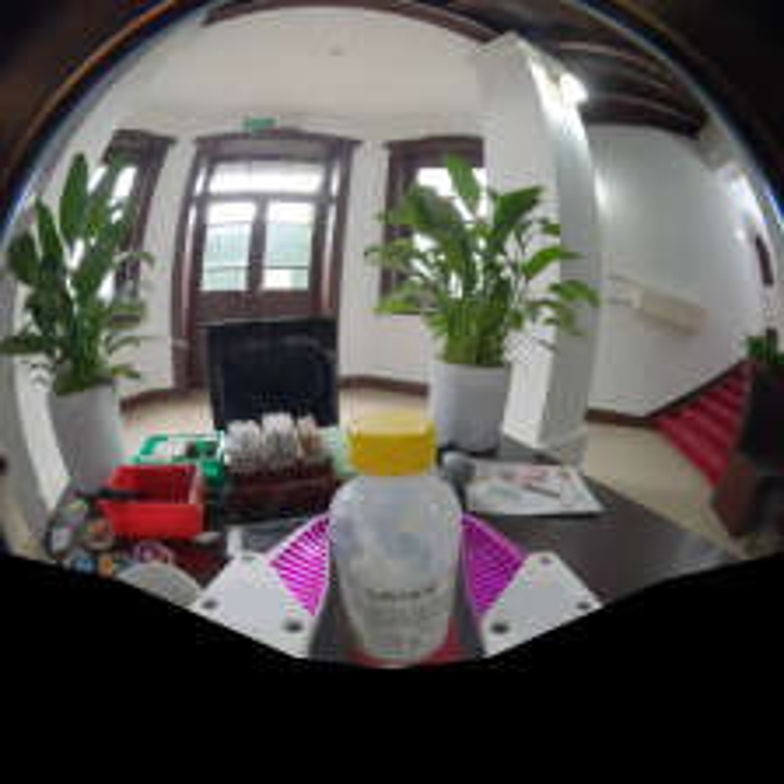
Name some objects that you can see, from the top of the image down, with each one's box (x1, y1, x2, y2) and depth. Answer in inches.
black office chair: [206, 318, 340, 430], 32.2 in
green plastic basket: [133, 430, 224, 486], 13.4 in
printed paper sheet: [466, 462, 602, 514], 16.7 in
red plastic basket: [98, 466, 203, 539], 12.2 in

